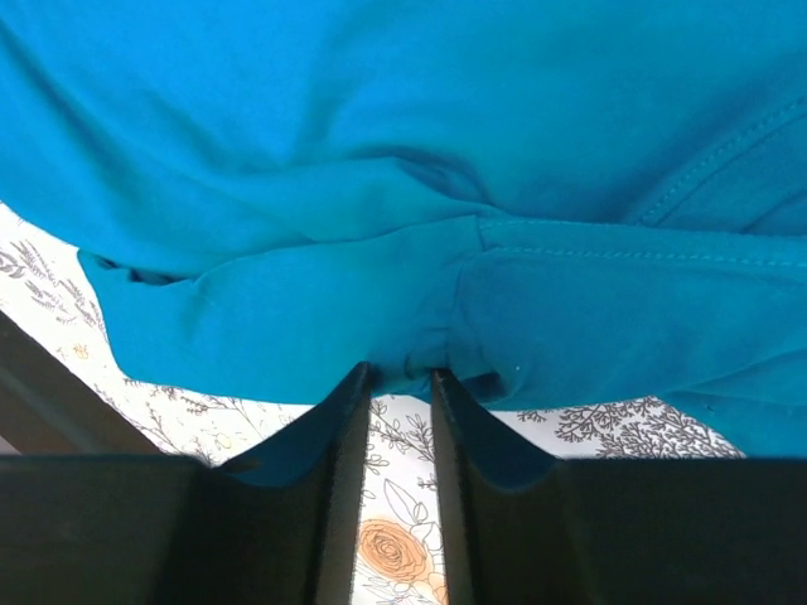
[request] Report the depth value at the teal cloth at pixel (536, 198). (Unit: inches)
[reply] 5.1
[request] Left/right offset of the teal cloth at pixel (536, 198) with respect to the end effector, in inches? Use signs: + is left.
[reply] -1.4
